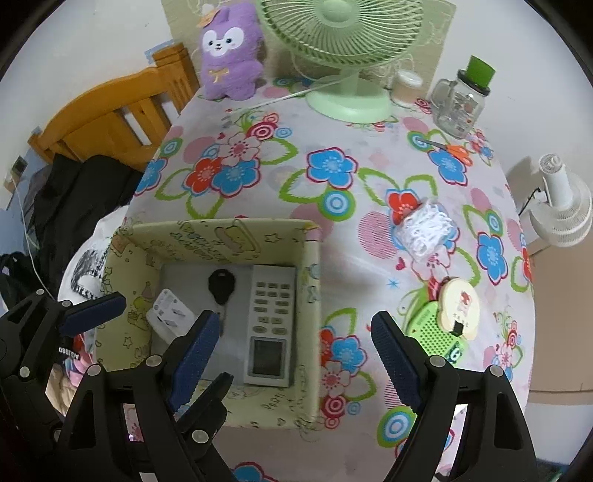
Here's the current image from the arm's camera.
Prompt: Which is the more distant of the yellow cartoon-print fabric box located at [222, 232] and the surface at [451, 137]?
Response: The surface at [451, 137].

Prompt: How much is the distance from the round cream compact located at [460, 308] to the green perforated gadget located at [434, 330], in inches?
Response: Roughly 1.8 inches.

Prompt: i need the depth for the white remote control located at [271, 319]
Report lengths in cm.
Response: Roughly 21.2 centimeters.

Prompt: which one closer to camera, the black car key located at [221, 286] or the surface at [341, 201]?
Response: The black car key located at [221, 286].

